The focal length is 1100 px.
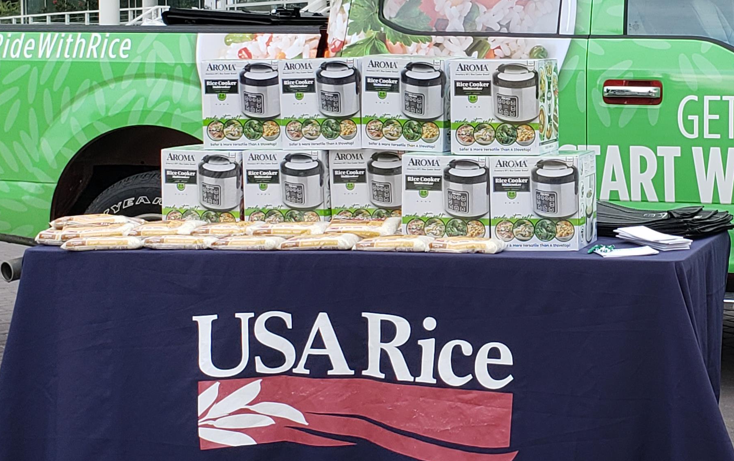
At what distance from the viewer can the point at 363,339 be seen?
10.1 ft

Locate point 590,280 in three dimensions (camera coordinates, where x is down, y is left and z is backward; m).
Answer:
(0.13, -0.59, -2.91)

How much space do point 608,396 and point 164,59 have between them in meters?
2.95

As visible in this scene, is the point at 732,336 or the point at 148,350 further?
the point at 732,336

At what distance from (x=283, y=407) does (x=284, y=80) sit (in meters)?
1.00

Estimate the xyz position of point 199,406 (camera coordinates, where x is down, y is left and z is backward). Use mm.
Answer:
(500, 477, -3136)

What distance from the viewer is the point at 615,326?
2.90 meters

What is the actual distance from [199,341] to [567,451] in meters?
1.06

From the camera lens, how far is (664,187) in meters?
4.53

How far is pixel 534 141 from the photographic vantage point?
3097 millimetres

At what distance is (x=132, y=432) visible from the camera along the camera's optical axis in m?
3.18

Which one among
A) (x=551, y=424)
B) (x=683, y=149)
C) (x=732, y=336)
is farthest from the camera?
(x=732, y=336)

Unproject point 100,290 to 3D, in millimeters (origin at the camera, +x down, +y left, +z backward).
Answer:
(172, 766, -3173)

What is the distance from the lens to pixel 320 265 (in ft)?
10.1

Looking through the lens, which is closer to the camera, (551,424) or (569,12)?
(551,424)

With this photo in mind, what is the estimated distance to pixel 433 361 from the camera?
3.03 m

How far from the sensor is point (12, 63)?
5.28m

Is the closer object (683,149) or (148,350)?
(148,350)

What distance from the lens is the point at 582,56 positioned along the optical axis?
15.2 ft

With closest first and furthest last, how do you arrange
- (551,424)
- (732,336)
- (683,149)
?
1. (551,424)
2. (683,149)
3. (732,336)

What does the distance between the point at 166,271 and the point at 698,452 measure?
1.52 m

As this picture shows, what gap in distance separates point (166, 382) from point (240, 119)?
85 cm

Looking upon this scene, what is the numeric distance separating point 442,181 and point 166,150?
91 cm
